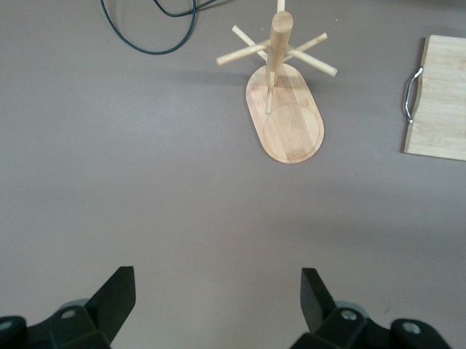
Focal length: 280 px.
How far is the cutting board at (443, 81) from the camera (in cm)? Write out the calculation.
True span ≈ 23.9 cm
Endpoints: (434, 157), (449, 37)
Span in pixels = sqrt((449 - 434)^2 + (157 - 37)^2) = 121 px
Depth = focal length * true span / span in pixels = 280 * 23.9 / 121 = 55.3 cm
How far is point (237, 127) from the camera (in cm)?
62.1
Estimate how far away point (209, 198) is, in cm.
64.0
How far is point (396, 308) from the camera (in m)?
0.64
